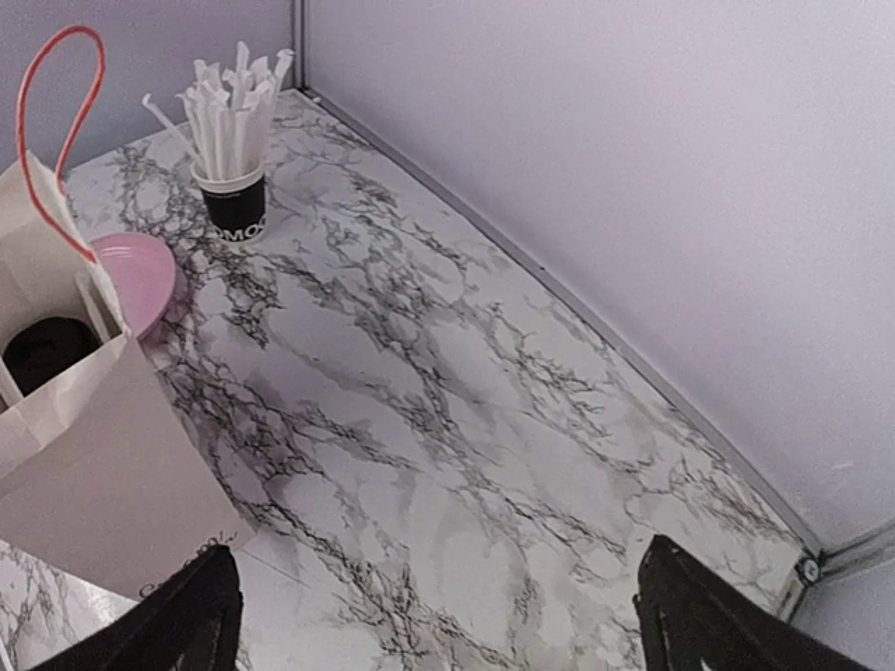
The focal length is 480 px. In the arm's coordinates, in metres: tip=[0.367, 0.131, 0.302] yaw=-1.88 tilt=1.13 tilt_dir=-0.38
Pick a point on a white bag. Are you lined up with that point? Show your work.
White bag: at (109, 496)
Going straight down, the gripper lands at: (384, 633)
Error right in the image ≈ -0.147 m
Error up in the image ≈ 0.038 m
Image right, in the arm's axes = (cos(yaw), sin(yaw)) = (cos(-1.88), sin(-1.88)) = (-0.304, -0.953)
Image up, in the arm's axes = (-sin(yaw), cos(yaw)) = (0.953, -0.304)
Move = error right × image right + error up × image up = -0.147 × (-0.304, -0.953) + 0.038 × (0.953, -0.304) = (0.081, 0.129) m
Goal = tip + move = (0.367, 0.131) + (0.081, 0.129) = (0.448, 0.260) m
Length of the move = √(0.081² + 0.129²) = 0.152 m
Lined up (within 0.02 m)? 0.152 ≥ 0.02, so no
